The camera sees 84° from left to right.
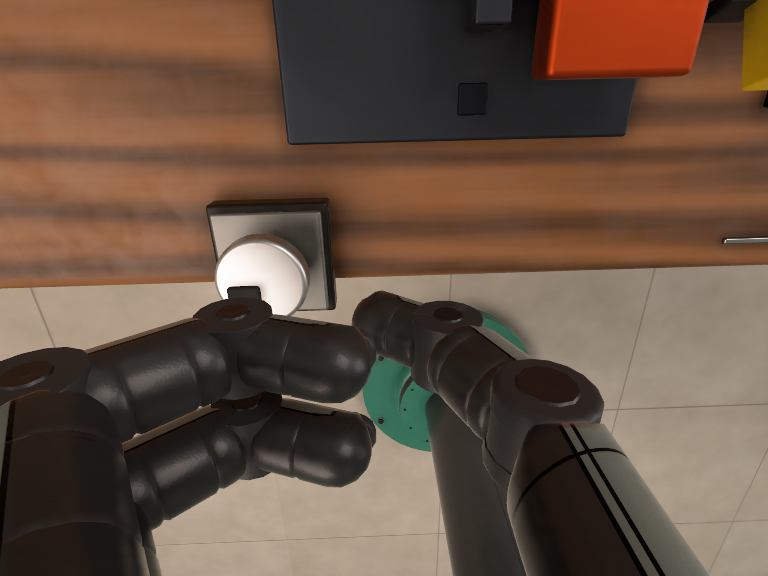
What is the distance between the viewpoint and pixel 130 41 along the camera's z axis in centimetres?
30.1

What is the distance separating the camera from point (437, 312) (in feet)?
0.363

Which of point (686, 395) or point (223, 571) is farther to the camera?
point (223, 571)

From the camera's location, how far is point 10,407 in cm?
6.0

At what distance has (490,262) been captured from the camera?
0.379m

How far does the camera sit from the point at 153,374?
7.4 cm

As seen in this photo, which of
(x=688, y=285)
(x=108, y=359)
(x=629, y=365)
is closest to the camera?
(x=108, y=359)

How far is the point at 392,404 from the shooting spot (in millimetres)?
1365

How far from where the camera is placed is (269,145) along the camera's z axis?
332 mm

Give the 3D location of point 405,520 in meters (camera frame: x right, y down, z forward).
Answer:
(0.084, 0.909, 1.662)

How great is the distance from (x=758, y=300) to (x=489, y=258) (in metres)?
1.398

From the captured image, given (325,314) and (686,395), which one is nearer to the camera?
(325,314)

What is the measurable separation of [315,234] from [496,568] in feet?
2.396

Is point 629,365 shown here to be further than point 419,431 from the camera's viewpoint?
Yes

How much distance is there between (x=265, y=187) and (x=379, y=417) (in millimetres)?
1158

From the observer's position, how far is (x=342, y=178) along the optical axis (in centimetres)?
34.5

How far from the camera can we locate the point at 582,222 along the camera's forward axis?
14.41 inches

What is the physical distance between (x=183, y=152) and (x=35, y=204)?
0.133 meters

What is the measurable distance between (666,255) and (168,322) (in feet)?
4.167

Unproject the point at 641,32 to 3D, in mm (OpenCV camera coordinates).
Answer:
(149, -148, 246)

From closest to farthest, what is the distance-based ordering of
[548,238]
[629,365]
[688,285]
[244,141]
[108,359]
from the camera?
[108,359]
[244,141]
[548,238]
[688,285]
[629,365]

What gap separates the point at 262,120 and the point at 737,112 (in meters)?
0.369

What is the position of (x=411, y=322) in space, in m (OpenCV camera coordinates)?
(0.007, 0.009, 0.111)
